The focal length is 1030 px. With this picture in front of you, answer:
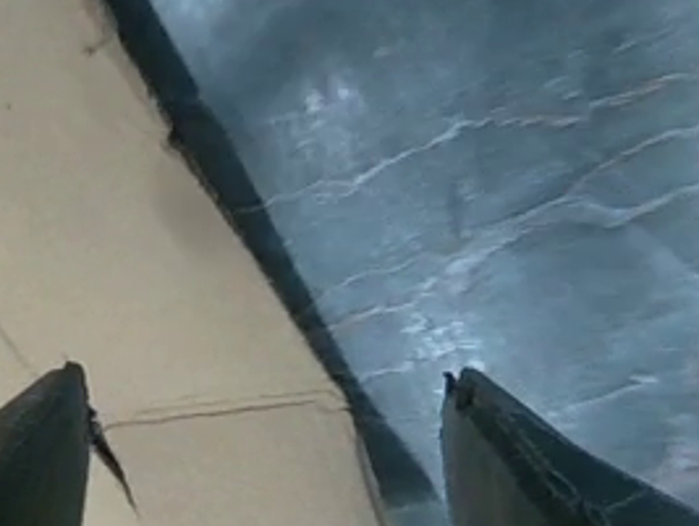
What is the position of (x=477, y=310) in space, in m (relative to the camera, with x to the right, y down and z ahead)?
(0.021, 0.008, 0.173)

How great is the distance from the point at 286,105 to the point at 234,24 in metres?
0.01

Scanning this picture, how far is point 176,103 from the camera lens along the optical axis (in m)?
0.16

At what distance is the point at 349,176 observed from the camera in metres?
0.16

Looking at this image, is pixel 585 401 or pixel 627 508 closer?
pixel 627 508

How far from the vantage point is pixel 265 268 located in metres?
0.17

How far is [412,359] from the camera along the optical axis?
183 millimetres

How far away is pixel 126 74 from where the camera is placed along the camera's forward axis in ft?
0.51

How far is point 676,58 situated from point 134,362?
112 mm

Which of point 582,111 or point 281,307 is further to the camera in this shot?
point 281,307

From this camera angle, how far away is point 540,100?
0.15 metres

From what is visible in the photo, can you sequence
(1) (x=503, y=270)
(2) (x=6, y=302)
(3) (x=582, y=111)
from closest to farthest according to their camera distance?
(3) (x=582, y=111), (1) (x=503, y=270), (2) (x=6, y=302)

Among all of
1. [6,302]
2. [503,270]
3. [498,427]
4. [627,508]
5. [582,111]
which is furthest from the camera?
[6,302]

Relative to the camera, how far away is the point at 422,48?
5.68 inches

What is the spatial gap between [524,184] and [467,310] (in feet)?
0.09

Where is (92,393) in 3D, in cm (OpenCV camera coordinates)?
(-5.2, 2.7, 20.4)

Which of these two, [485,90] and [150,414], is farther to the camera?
[150,414]

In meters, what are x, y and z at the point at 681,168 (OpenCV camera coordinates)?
(0.047, -0.013, 0.150)

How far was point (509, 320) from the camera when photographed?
17.3 cm

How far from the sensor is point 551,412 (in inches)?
7.29

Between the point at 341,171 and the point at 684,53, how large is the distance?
5.2 cm

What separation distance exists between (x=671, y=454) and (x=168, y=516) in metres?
0.10

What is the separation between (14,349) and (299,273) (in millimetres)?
65
